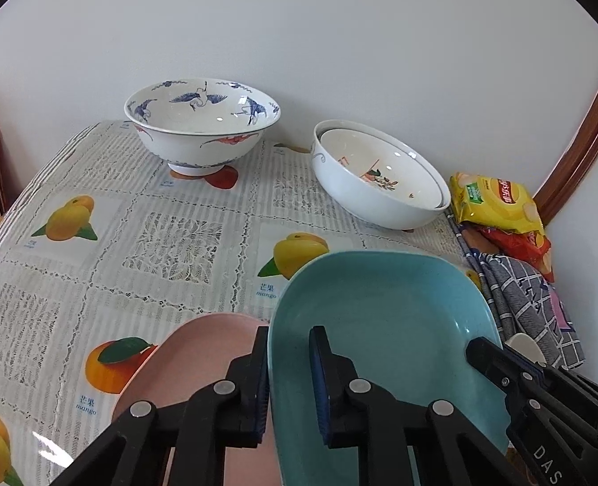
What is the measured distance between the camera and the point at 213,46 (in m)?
0.303

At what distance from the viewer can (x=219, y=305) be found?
205 millimetres

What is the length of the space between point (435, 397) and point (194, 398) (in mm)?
129

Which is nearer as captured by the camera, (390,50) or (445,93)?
(390,50)

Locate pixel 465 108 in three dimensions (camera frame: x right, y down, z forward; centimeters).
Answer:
(29.6, -24.6, 37.8)

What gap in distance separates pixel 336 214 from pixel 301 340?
8.89 inches

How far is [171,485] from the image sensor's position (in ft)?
0.113

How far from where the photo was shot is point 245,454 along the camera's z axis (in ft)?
0.435

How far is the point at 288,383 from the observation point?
10.2cm

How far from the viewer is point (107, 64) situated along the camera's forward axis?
0.918ft

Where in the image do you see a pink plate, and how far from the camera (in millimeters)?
(188, 370), 154 millimeters

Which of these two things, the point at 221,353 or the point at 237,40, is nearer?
the point at 221,353

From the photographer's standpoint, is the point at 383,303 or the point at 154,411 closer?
the point at 154,411

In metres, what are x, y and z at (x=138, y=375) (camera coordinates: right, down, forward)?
(-0.096, 0.077, 0.129)

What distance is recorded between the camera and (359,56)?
1.080ft

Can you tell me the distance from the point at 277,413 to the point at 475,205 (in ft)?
1.392

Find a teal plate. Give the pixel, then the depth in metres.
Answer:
(388, 325), 0.141 metres

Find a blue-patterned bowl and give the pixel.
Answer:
[201,130]

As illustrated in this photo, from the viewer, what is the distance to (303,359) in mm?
114

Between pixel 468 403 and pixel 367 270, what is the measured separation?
10.5 centimetres
